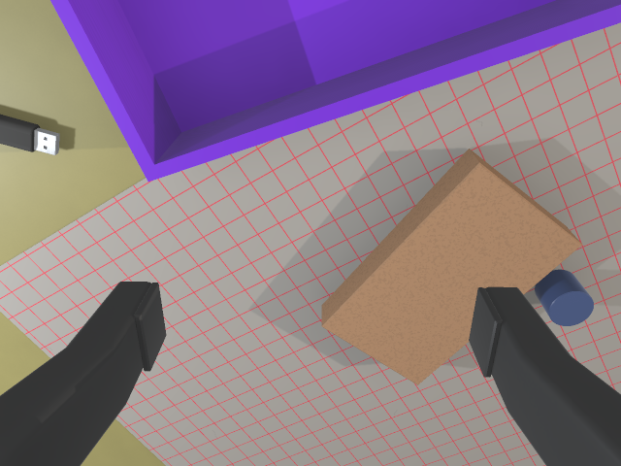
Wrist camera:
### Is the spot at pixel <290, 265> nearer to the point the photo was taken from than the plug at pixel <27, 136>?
nope

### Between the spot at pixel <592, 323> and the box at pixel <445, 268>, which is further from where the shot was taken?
spot at pixel <592, 323>

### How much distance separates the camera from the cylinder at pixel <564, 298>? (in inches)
11.8

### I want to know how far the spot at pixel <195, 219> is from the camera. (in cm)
31.0

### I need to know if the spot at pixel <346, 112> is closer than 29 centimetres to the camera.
yep

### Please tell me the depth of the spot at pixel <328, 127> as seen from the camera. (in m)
0.280

